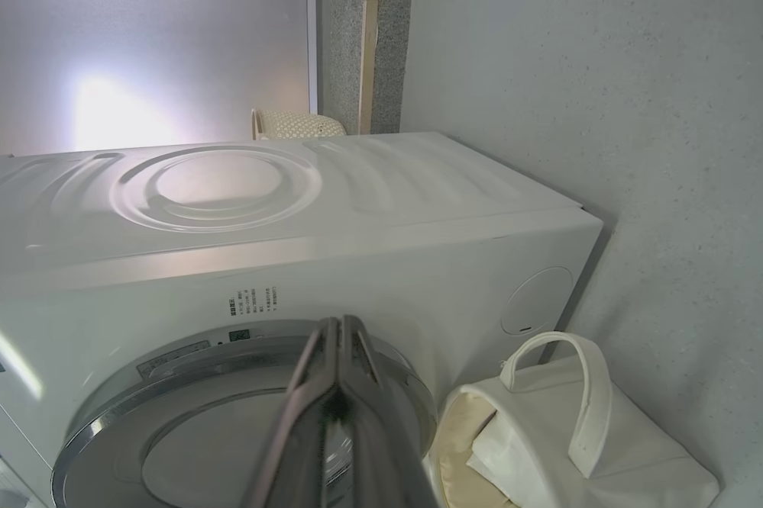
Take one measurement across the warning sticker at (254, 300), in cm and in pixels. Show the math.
True size ≈ 4.4 cm
Edge pixels: (227, 303), (278, 299)
Size in pixels = √((278 - 227)² + (303 - 299)²) = 51 px
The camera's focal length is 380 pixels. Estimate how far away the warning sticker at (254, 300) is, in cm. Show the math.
Distance = focal length · true size / size in pixels = 380 · 4.4 / 51 = 32.8 cm
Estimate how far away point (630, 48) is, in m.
0.376
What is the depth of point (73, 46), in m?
0.870
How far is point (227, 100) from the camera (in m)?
1.019
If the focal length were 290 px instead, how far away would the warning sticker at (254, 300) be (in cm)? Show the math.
Distance = focal length · true size / size in pixels = 290 · 4.4 / 51 = 25.0 cm
